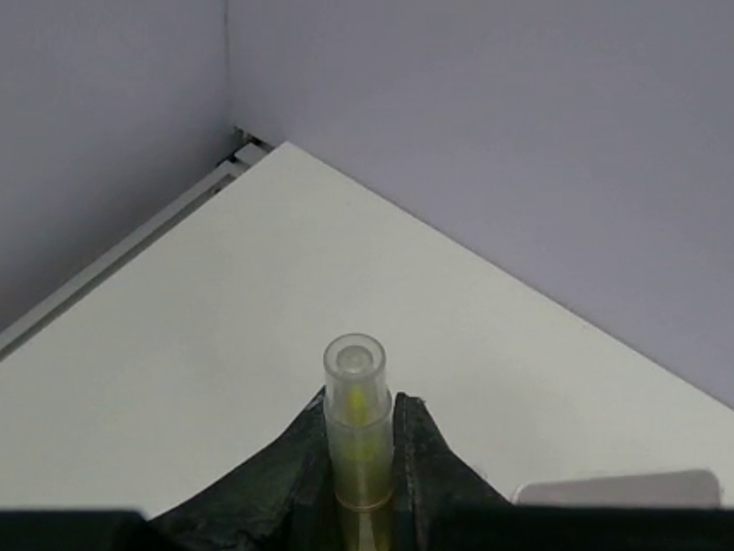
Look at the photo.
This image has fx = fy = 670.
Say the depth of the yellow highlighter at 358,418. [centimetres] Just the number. 11
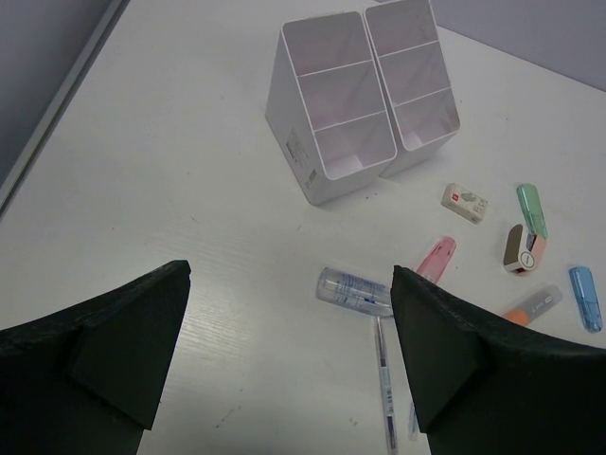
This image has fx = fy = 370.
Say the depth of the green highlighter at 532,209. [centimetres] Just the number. 51
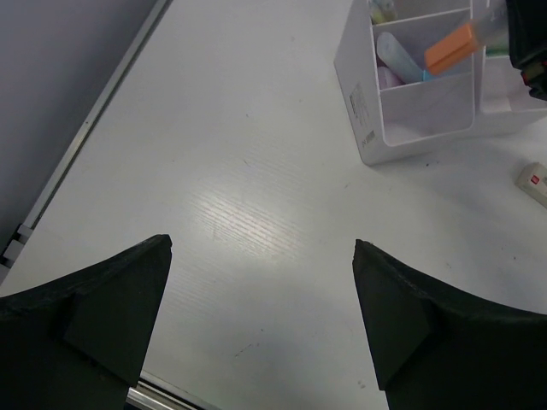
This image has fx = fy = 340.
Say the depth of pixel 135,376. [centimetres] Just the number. 11
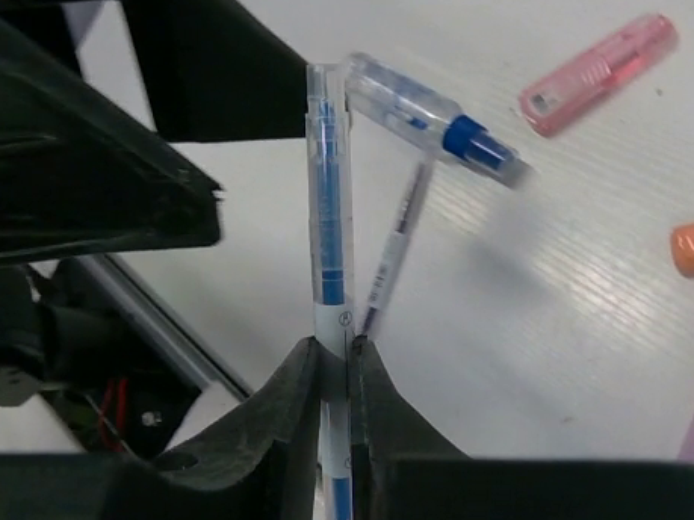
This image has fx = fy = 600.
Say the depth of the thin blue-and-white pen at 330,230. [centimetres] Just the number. 13
